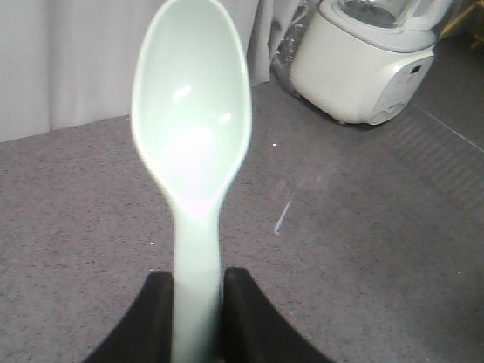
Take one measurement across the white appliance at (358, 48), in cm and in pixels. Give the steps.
True span ≈ 22.8 cm
Opposite edges: (306, 32), (427, 70)
Apparent span = √((427 − 306)² + (70 − 32)²) = 127 px
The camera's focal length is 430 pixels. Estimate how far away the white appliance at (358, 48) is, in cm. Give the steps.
Depth = focal length × true span ÷ apparent span = 430 × 22.8 ÷ 127 = 77.2 cm
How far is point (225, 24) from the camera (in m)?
0.154
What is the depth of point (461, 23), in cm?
118.9
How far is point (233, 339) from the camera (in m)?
0.098
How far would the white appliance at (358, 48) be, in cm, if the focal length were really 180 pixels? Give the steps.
Depth = focal length × true span ÷ apparent span = 180 × 22.8 ÷ 127 = 32.3 cm
